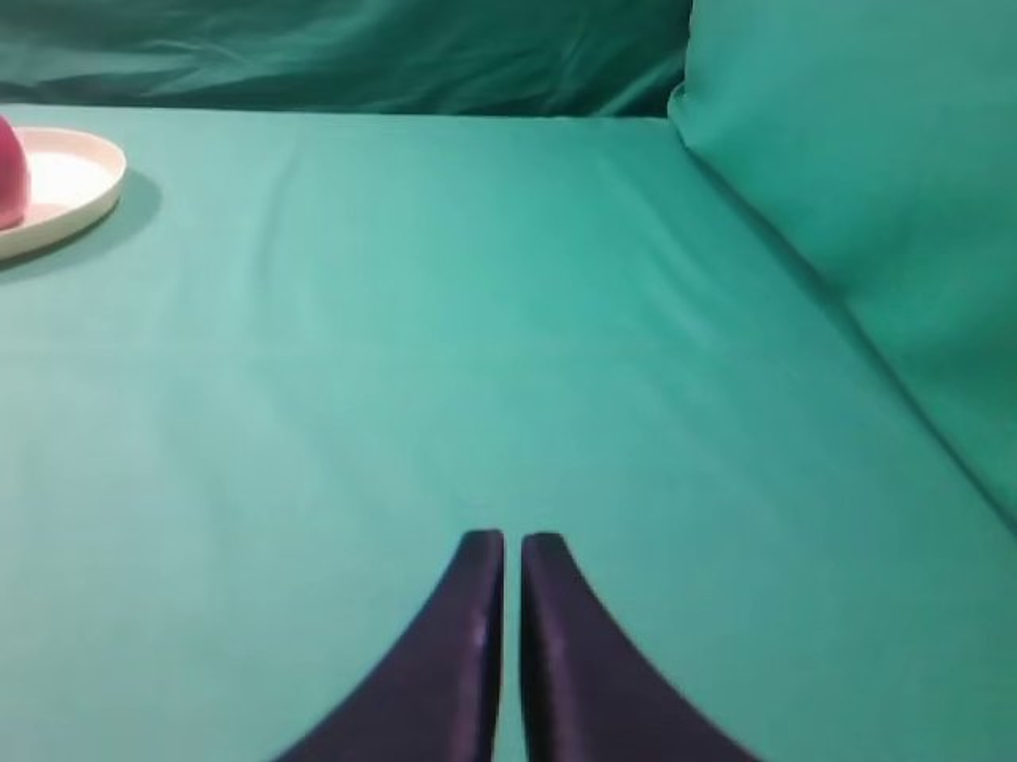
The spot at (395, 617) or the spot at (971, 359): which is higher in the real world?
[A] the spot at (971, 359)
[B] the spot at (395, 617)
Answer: A
